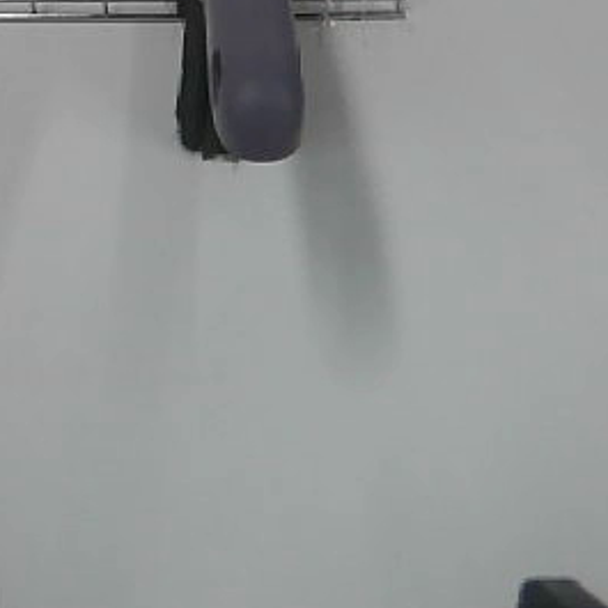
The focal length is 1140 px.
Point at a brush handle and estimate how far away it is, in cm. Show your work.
Pixel: (258, 99)
Opposite edges: (205, 10), (289, 0)
Size in the image = √((289 - 205)² + (10 - 0)²) = 85 px
True size ≈ 2.7 cm
Depth = focal length × true size / size in the image = 1140 × 2.7 / 85 = 36.2 cm
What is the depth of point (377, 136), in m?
0.523
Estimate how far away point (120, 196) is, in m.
0.499
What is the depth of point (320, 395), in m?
0.430
